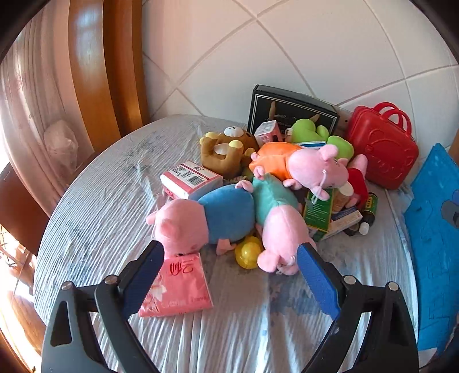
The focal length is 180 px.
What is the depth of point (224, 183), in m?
0.38
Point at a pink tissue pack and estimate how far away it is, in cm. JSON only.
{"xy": [176, 287], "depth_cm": 22.1}
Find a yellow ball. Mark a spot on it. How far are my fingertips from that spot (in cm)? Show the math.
Where the fingertips would meet: at (228, 240), depth ≈ 13.1 cm
Yellow ball: at (248, 255), depth ≈ 26.3 cm
Forward = object depth − fingertip depth = 26.3 − 13.1 = 13.2 cm
Right of the fingertips ≈ 3.2 cm
Down from the fingertips ≈ 6.1 cm
Distance = √(forward² + right² + down²) = √(13.2² + 3.2² + 6.1²) = 14.9 cm
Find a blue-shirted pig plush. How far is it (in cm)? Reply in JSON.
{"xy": [206, 221], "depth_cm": 27.0}
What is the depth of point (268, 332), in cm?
22.0
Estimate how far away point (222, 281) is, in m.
0.28
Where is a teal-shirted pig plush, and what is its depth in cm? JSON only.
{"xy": [275, 227], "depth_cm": 23.7}
